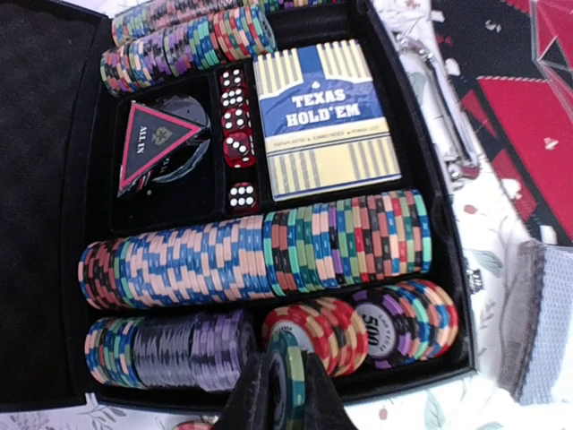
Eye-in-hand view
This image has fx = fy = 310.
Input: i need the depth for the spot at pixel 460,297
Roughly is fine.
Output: approx. 0.12 meters
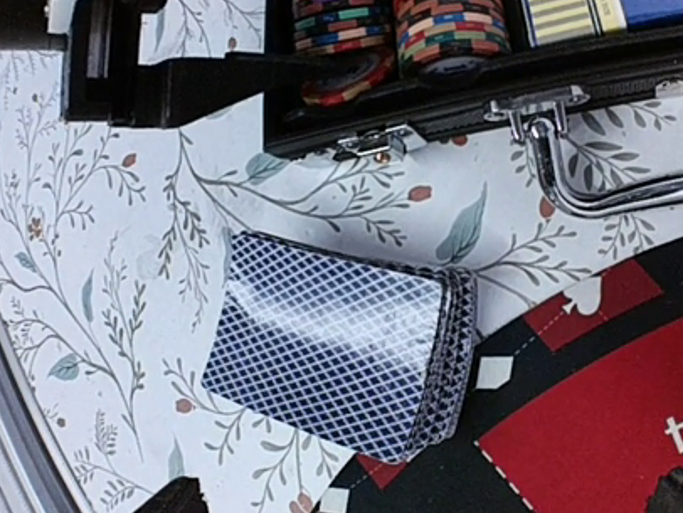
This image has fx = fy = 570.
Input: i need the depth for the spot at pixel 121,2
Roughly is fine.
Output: approx. 0.14 meters
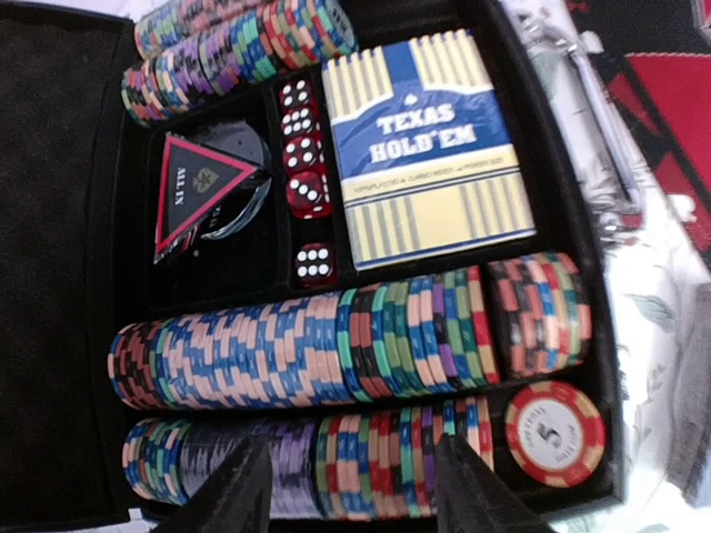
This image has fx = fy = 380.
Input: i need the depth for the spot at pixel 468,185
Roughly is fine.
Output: approx. 0.13 meters
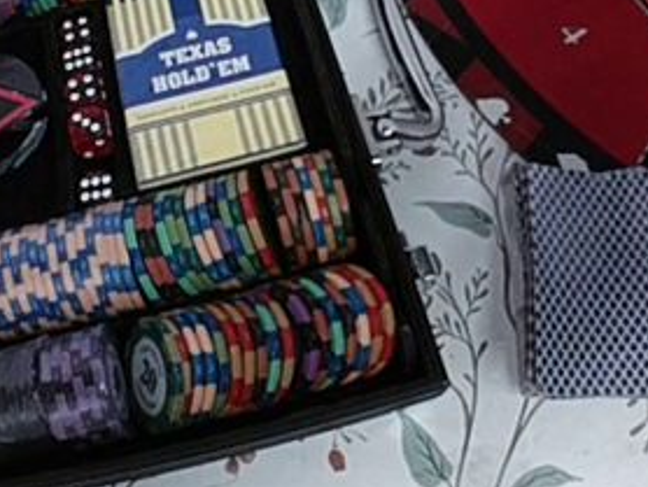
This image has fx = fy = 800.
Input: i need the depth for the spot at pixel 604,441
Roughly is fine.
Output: approx. 0.27 meters
